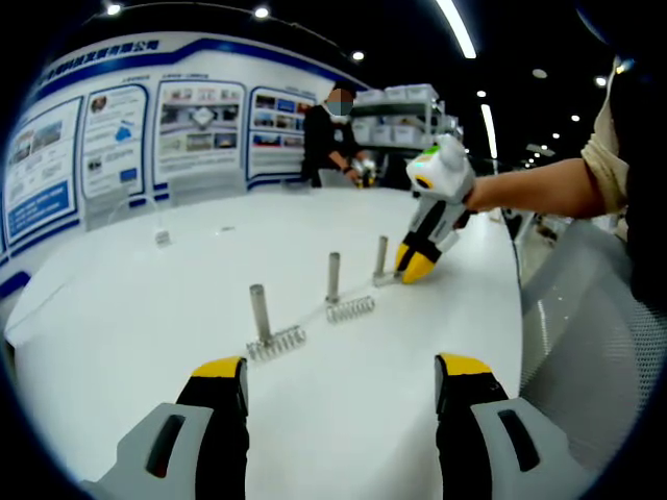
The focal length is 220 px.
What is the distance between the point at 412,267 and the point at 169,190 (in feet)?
3.442

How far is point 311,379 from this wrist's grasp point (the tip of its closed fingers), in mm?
56

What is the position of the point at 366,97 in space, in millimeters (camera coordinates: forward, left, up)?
(2264, -372, 2007)

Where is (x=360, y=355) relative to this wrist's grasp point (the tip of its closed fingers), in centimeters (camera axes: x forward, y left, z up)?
(6.1, -1.6, -2.8)

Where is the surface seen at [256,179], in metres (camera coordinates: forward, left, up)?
(2.150, 0.853, 0.809)

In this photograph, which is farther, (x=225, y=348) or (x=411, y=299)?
(x=411, y=299)

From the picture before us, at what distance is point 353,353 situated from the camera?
7.04 inches

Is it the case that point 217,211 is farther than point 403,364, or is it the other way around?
point 217,211

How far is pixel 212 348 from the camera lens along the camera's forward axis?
0.164 metres

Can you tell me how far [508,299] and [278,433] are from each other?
13.37 inches

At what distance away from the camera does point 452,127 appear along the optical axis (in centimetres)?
231.8

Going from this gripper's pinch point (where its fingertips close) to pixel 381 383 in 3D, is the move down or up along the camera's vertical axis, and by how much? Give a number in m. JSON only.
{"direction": "down", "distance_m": 0.041}

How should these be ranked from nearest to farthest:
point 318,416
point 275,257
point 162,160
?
point 318,416 < point 275,257 < point 162,160

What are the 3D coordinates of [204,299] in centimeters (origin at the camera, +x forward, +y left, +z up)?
(23.0, 16.0, -5.3)

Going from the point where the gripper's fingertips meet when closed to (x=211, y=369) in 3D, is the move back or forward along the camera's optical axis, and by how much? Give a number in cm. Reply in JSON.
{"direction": "back", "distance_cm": 3.3}

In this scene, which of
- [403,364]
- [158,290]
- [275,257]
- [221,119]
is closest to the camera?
[403,364]

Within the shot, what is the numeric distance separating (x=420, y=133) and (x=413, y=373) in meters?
2.606

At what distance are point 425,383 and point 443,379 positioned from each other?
8.5 centimetres

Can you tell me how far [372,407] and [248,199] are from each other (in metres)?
0.979

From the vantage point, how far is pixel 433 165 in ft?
0.765

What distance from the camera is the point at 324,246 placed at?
0.415m

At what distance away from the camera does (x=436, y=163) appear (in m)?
0.231

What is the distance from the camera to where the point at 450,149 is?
212 mm

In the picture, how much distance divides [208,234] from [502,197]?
0.575 m

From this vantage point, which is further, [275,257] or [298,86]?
[298,86]

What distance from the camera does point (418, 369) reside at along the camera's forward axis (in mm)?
161

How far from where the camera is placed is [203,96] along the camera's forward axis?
1.378 meters
